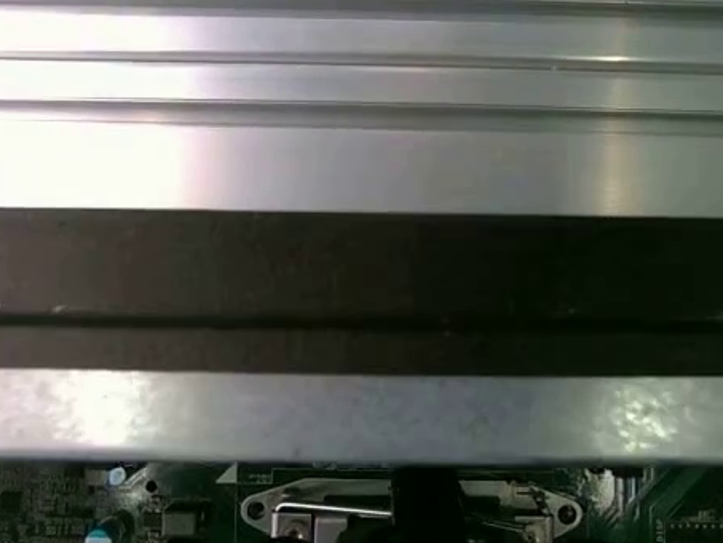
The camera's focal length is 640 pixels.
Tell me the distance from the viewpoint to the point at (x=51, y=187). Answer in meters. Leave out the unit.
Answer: 0.224
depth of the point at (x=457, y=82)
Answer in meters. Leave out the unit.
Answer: 0.223
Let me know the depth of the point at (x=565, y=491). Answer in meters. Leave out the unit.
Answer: 0.193
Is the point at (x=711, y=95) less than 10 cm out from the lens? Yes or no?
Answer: no
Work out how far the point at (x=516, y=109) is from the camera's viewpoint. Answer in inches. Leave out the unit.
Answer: 8.7
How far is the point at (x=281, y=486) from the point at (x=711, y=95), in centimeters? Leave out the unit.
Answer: 19.8
